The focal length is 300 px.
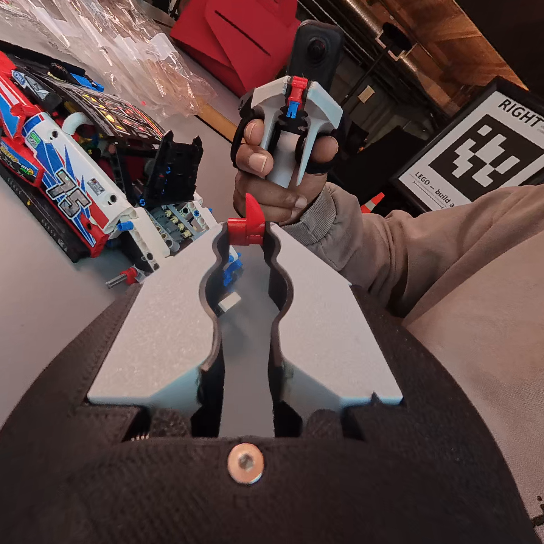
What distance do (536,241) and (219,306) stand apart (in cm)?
30.6

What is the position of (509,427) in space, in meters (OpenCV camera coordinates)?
(0.156, 0.102, 0.225)

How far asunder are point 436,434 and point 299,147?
0.22 metres

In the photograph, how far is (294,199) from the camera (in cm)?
26.9

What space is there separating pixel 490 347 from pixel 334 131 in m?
0.21

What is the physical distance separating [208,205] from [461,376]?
30.4 centimetres

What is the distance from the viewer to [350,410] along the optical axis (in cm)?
6.6

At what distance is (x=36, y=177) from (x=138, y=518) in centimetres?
22.9

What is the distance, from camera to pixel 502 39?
3.51 m

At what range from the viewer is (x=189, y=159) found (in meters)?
0.22

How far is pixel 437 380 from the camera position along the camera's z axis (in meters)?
0.07

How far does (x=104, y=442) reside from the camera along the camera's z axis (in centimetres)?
5.6

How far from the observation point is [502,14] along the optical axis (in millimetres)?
3320

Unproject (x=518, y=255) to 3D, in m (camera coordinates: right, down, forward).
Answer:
(0.232, -0.018, 0.311)

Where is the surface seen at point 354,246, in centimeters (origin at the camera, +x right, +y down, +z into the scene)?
(9.9, -3.5, 39.0)

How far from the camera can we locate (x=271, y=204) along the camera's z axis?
0.27 meters

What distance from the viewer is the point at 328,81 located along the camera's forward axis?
0.923ft

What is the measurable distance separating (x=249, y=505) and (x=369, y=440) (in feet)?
0.08
